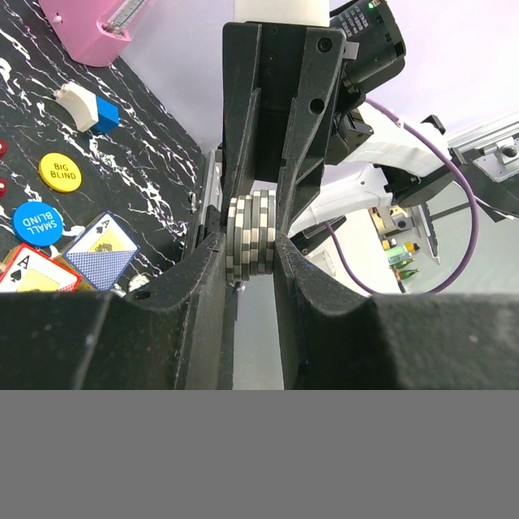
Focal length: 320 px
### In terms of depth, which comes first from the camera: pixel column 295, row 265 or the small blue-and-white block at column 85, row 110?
pixel column 295, row 265

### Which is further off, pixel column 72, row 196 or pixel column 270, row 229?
pixel column 72, row 196

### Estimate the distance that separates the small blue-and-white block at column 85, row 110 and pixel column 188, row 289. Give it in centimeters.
43.5 cm

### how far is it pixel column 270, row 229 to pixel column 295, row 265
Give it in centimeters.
3.7 cm

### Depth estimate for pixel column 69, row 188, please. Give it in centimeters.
38.0 cm

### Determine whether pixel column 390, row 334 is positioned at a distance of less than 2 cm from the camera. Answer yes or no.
no

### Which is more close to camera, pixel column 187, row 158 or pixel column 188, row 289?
pixel column 188, row 289

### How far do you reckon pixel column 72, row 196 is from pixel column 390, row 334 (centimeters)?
42.5 cm

